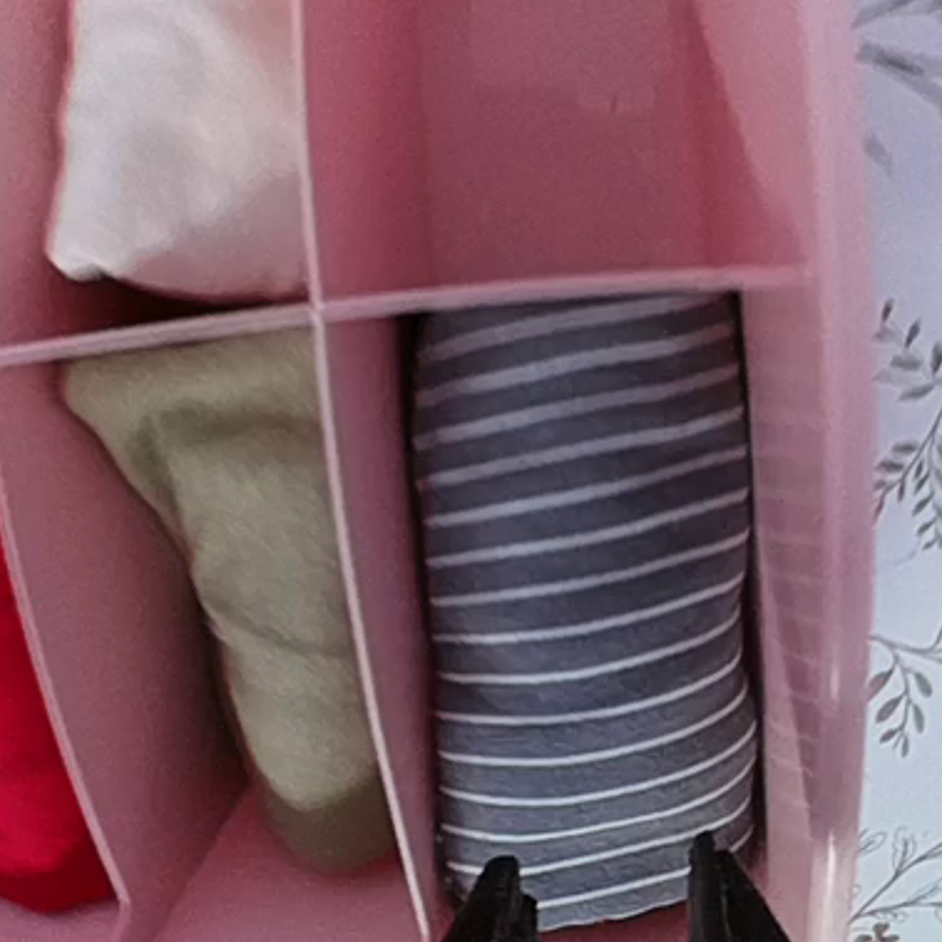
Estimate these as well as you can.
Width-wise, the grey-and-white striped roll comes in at 4.9 cm.
